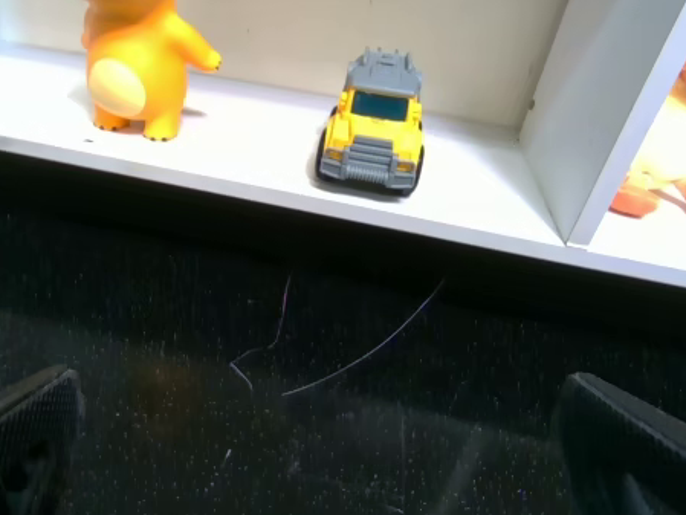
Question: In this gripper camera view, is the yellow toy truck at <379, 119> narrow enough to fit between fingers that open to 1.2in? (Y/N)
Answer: N.

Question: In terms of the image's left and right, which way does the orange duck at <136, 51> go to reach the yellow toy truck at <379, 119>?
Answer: Right.

